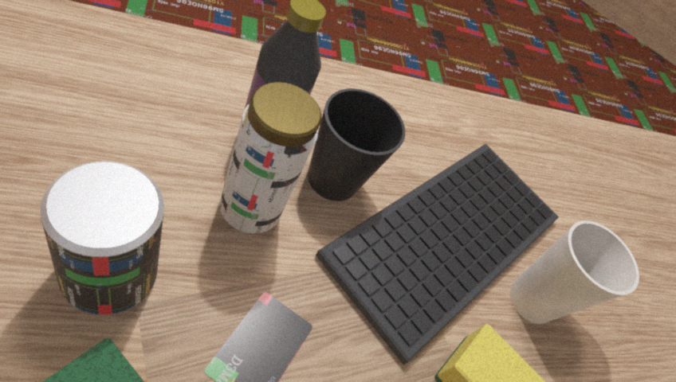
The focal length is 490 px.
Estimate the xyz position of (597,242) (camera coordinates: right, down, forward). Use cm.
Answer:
(25.9, 5.1, 49.3)

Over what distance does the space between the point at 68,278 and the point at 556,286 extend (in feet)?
1.364

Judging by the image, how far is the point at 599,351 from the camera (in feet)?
1.750

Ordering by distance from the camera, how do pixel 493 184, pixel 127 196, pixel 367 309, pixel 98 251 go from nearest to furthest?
pixel 98 251
pixel 127 196
pixel 367 309
pixel 493 184

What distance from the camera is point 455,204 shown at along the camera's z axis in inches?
22.10

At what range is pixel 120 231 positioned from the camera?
1.037 ft

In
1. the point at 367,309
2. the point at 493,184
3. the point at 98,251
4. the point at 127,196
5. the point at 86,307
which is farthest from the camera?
the point at 493,184

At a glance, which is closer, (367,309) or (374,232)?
(367,309)

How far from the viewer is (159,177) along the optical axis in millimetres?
474

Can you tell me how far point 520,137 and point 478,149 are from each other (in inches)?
4.19

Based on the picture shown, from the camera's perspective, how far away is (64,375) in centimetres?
32.6

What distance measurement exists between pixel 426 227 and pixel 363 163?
118 mm

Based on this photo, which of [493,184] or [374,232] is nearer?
[374,232]

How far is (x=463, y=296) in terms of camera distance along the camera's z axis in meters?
0.497

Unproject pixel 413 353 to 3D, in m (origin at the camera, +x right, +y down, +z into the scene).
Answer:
(0.068, 0.146, 0.443)

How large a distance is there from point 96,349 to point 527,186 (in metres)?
0.509

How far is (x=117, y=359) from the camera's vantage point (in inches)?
13.46

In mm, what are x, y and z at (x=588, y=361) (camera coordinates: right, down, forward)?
(264, 180, 521)

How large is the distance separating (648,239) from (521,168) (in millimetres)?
199

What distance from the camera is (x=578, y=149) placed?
2.410ft

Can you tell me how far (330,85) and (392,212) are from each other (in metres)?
0.201

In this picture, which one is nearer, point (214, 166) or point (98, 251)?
point (98, 251)

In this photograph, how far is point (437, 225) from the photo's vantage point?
21.02 inches
